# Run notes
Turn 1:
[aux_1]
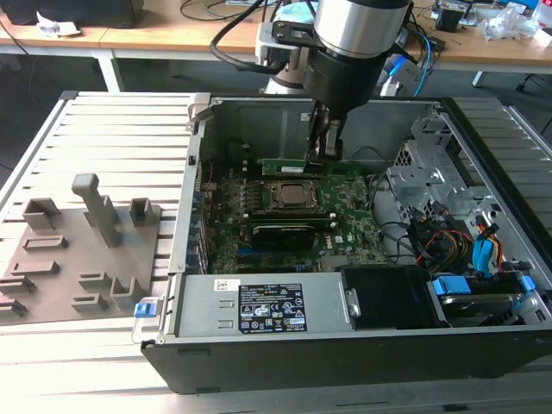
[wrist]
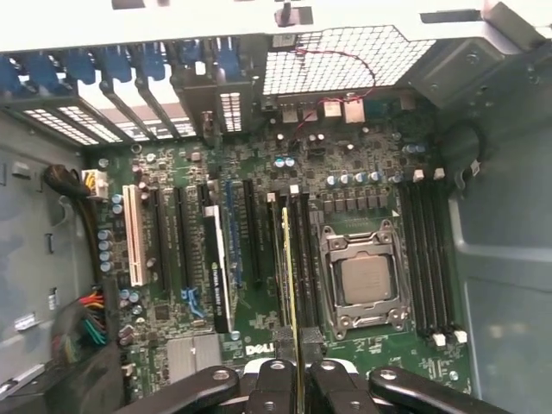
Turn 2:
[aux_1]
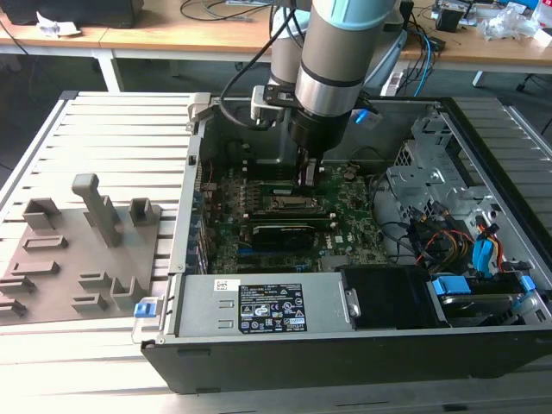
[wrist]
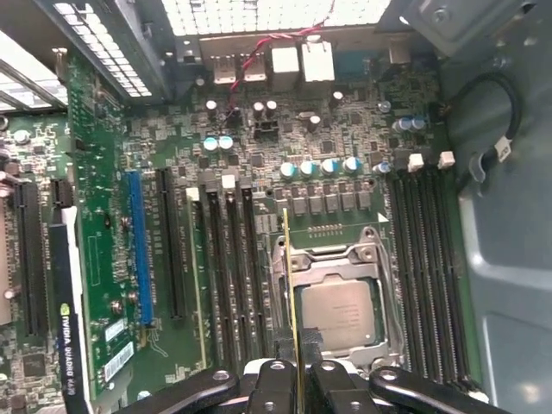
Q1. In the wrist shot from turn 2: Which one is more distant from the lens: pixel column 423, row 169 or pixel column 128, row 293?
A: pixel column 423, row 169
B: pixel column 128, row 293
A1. A

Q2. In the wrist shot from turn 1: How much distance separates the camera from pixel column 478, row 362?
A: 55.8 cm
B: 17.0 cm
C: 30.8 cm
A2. C

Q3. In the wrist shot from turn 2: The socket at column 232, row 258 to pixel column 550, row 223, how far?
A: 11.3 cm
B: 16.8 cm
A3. B

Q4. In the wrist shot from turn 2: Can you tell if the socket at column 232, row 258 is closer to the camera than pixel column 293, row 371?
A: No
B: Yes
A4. A

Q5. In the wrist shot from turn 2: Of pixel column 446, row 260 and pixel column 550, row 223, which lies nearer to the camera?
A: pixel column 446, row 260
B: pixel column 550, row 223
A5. B

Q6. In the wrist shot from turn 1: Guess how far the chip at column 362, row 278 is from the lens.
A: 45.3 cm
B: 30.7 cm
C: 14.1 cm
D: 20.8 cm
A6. B

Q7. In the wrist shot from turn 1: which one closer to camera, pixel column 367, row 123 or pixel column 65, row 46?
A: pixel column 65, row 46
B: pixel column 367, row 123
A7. A

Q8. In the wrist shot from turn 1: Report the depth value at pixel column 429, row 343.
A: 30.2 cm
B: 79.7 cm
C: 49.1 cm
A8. A

